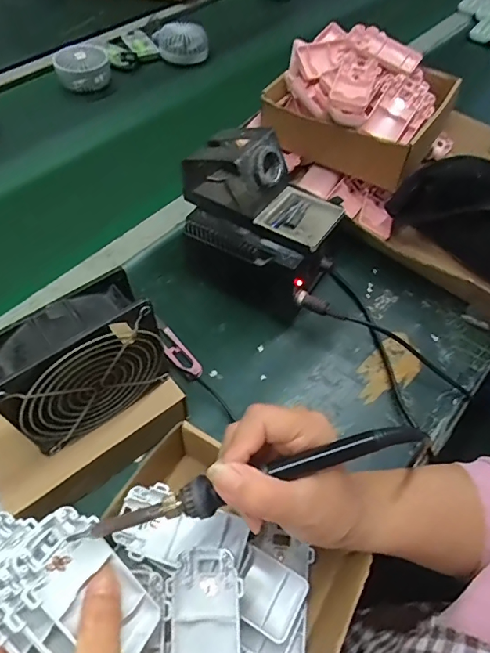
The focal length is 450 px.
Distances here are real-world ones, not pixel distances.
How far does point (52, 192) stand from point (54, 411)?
1.808 feet

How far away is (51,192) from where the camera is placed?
761 mm

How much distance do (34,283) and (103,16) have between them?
0.702 metres

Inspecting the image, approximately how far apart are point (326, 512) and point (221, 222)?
318 millimetres

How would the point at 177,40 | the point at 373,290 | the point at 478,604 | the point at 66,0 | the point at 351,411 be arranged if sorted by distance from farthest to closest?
the point at 66,0, the point at 177,40, the point at 373,290, the point at 351,411, the point at 478,604

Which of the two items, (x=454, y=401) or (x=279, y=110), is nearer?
(x=454, y=401)

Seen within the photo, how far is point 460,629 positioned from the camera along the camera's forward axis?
0.863 ft

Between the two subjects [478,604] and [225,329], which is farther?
[225,329]

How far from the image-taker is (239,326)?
1.676ft

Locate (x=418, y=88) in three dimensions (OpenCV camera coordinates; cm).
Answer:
(21.2, -29.2, 55.6)

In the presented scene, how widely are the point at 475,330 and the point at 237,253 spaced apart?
29.0 cm

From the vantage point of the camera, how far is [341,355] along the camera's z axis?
50.3cm

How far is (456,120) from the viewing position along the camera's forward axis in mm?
682

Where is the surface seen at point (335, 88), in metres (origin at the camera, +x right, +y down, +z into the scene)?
(0.108, -0.285, 0.544)

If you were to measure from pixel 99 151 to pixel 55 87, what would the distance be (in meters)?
0.122

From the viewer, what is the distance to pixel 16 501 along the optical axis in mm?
349

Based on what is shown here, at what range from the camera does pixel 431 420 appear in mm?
459

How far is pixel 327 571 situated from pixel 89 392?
252 mm

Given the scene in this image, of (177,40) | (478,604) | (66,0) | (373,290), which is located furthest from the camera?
(66,0)

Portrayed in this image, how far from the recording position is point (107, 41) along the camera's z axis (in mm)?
874

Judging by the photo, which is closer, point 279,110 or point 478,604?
point 478,604

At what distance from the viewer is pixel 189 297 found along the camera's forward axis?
529 millimetres

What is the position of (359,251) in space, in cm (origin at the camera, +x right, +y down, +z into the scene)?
(14.2, -9.3, 56.4)
